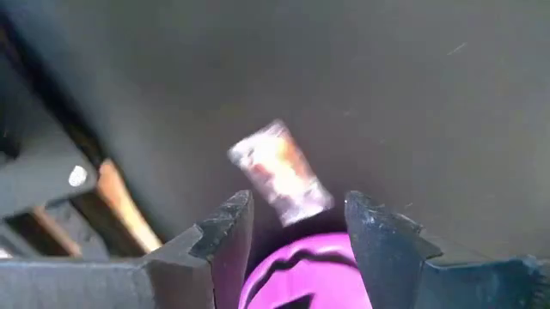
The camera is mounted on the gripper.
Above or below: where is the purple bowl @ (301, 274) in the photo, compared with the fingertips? Below
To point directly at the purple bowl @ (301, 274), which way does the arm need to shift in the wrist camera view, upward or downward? Down
